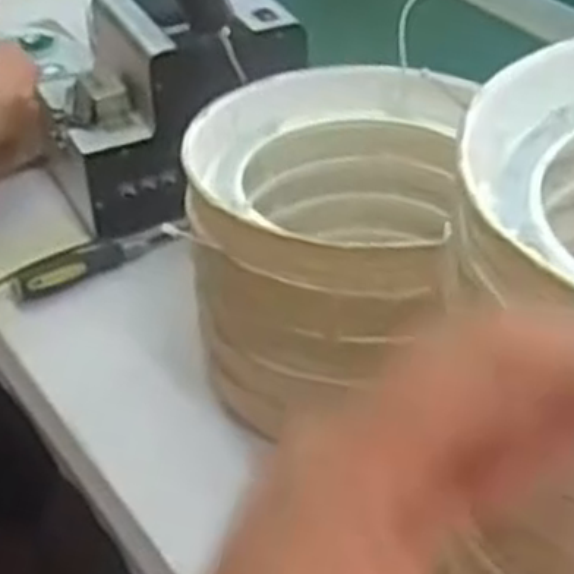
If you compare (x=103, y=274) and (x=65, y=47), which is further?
(x=65, y=47)

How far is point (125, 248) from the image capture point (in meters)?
0.81

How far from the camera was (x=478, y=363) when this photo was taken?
7.54 inches

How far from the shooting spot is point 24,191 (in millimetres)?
856

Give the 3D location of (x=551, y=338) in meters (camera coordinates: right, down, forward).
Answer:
(0.046, 0.009, 0.191)

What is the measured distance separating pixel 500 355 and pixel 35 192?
710mm

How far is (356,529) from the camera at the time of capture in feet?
0.63

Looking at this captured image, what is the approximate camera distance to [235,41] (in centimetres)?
77.3

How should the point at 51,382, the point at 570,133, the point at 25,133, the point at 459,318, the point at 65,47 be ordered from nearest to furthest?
the point at 459,318
the point at 570,133
the point at 51,382
the point at 25,133
the point at 65,47

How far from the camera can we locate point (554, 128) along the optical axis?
0.45m

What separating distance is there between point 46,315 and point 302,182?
20.7 cm

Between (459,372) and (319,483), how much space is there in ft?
0.10

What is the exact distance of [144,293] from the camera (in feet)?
2.64

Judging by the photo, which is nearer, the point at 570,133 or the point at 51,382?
the point at 570,133

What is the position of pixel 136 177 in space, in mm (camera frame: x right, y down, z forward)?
(-108, -79, 803)

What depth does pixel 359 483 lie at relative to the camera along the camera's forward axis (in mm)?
193

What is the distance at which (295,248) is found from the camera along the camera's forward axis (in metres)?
0.60

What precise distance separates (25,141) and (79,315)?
0.21m

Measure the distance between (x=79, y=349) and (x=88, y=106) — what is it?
0.17 metres

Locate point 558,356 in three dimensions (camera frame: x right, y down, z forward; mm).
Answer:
(48, 12, 191)

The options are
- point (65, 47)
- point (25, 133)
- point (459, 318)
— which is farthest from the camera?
point (65, 47)

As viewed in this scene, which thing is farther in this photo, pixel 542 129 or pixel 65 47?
pixel 65 47

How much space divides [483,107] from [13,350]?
17.20 inches
